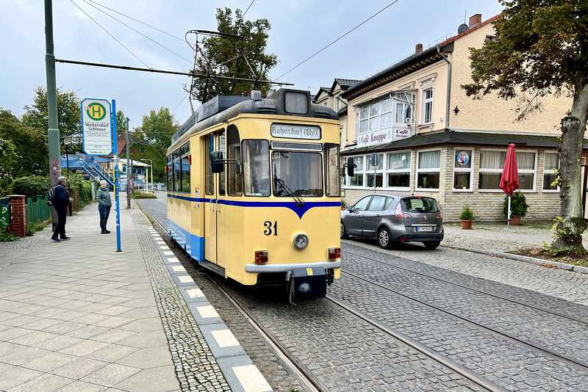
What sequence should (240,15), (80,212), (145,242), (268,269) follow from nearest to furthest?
(268,269) < (145,242) < (80,212) < (240,15)

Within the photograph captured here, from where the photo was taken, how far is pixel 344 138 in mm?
31828

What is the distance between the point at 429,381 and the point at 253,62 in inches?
1187

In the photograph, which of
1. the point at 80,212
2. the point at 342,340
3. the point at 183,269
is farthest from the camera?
the point at 80,212

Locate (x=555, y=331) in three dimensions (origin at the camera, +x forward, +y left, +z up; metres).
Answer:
(4.90, -3.29, -1.71)

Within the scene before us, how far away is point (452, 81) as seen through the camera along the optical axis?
19234 millimetres

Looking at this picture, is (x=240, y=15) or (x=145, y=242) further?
(x=240, y=15)

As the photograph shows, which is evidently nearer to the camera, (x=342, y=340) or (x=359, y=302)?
(x=342, y=340)

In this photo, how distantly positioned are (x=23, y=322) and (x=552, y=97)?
24742 millimetres

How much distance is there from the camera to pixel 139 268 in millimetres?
8055

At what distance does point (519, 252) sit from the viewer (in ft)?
34.9

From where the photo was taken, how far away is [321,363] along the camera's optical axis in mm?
3891

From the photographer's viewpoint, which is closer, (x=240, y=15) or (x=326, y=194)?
(x=326, y=194)

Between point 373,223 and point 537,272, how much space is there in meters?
4.60

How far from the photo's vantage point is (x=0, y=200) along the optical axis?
38.6 ft

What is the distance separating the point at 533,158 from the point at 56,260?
2052 cm

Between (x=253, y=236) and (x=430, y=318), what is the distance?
8.67 feet

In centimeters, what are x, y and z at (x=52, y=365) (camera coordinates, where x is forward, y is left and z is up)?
(363, 225, -158)

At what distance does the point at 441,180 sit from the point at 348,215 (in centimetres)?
724

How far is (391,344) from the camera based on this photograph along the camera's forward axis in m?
4.40

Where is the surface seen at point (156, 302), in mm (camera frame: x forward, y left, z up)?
(5633, 1994, -1547)

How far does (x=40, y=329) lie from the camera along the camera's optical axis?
4516 millimetres

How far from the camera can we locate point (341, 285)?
702 centimetres
